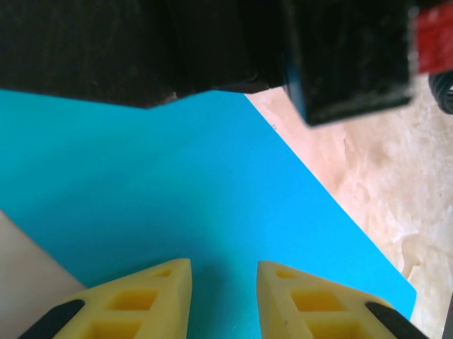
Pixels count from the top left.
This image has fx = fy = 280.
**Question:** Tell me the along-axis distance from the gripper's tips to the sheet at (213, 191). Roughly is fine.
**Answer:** about 0.03 meters

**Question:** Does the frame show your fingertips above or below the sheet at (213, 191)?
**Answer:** below

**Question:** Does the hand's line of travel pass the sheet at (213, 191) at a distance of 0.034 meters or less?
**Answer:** yes

